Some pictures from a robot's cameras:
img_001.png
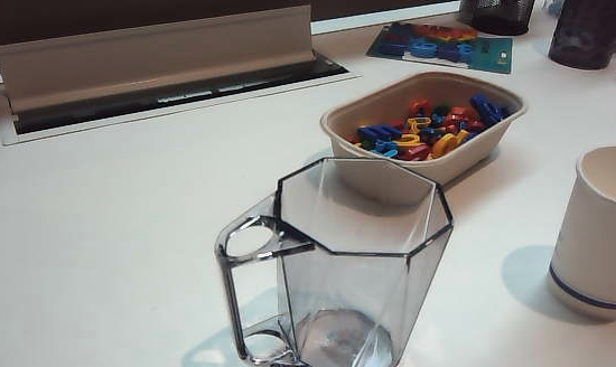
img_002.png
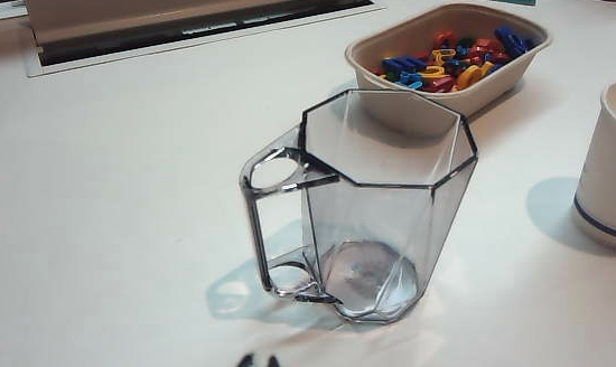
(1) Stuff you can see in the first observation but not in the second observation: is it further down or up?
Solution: up
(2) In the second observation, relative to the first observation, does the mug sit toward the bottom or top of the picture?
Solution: top
